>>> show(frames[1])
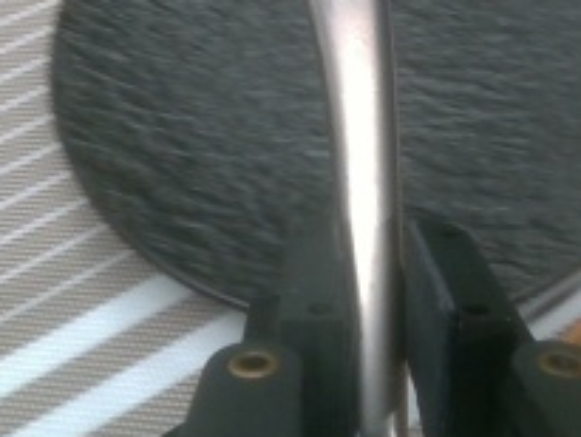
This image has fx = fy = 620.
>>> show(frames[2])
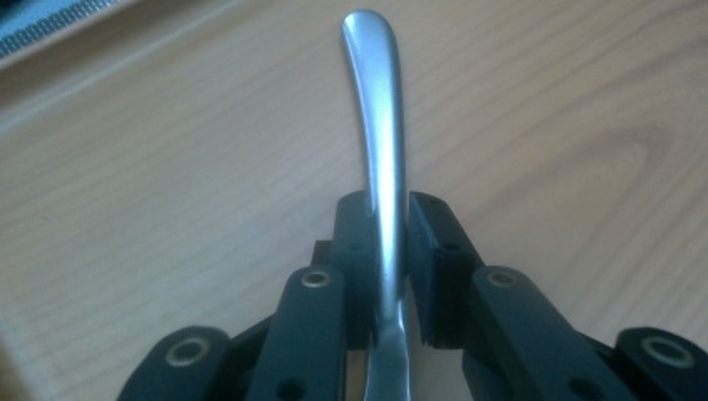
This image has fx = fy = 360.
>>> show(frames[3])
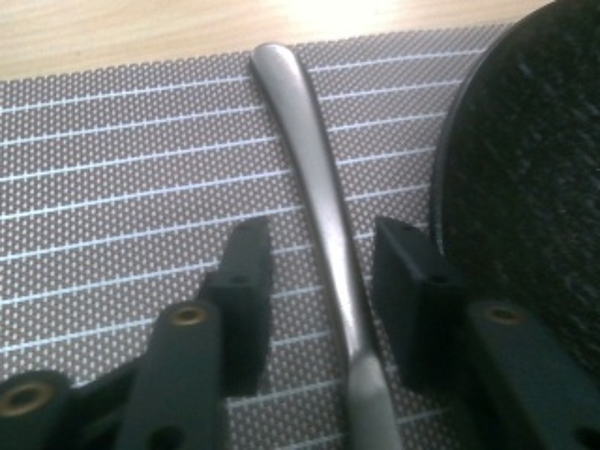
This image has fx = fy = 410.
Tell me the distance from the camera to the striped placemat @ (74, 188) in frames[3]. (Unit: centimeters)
11.9 centimetres
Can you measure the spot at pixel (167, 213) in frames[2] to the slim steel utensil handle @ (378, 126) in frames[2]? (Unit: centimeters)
6.9 centimetres
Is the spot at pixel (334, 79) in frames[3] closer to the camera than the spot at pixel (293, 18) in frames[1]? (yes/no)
Yes
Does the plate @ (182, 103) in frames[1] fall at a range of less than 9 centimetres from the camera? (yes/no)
No
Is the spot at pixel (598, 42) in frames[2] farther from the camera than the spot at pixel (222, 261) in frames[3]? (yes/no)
Yes
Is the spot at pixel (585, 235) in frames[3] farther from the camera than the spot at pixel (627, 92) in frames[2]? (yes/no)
No
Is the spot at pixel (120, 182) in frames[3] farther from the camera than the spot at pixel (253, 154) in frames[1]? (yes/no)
No
